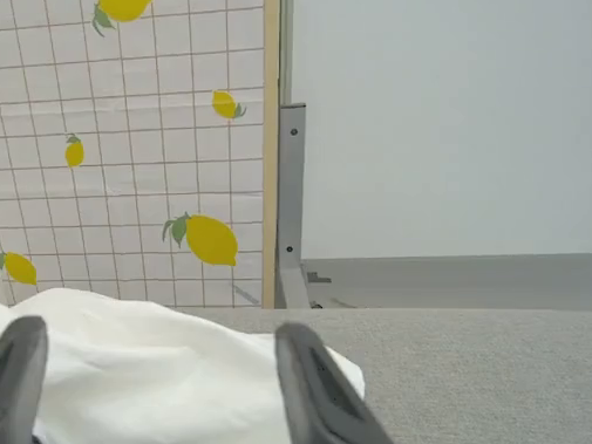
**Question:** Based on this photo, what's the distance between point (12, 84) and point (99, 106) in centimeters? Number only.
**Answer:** 13.5

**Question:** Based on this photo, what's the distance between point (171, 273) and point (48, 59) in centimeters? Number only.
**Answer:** 38.4

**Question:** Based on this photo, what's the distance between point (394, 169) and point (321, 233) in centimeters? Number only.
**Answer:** 16.8

